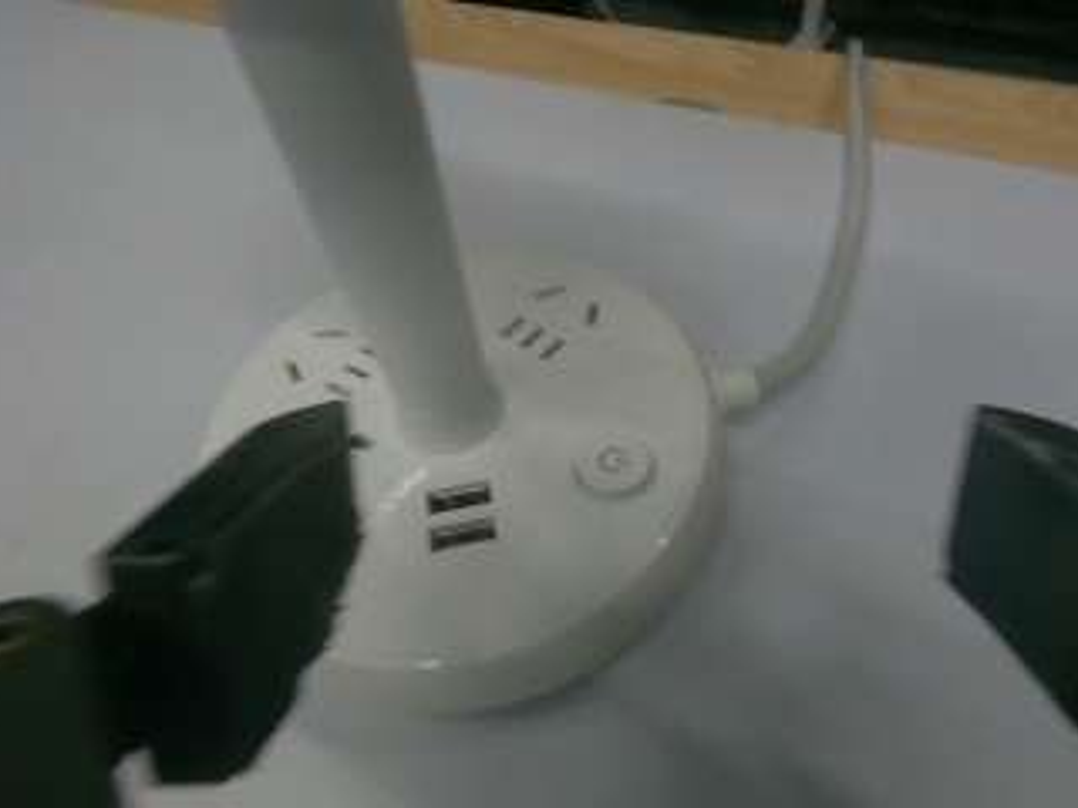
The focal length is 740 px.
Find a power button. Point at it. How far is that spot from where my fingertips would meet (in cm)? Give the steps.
Where the fingertips would meet: at (636, 446), depth ≈ 11.2 cm
Power button: at (618, 466), depth ≈ 15.3 cm
Ahead = object depth - fingertip depth = 15.3 - 11.2 = 4.1 cm
Right of the fingertips ≈ -0.1 cm
Down from the fingertips ≈ 0.7 cm
Straight-line distance = √(ahead² + right² + down²) = √(4.1² + (-0.1)² + 0.7²) = 4.2 cm
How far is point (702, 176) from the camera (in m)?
0.263
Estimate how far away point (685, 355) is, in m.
0.171
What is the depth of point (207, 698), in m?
0.063
